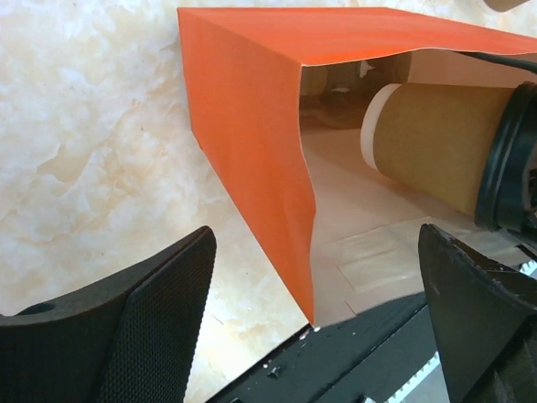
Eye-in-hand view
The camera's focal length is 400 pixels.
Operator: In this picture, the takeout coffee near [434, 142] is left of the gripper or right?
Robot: right
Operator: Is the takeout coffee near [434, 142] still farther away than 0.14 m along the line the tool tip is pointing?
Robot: No
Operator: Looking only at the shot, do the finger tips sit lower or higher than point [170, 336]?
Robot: Higher
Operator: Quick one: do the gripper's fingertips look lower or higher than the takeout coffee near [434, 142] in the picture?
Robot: Lower
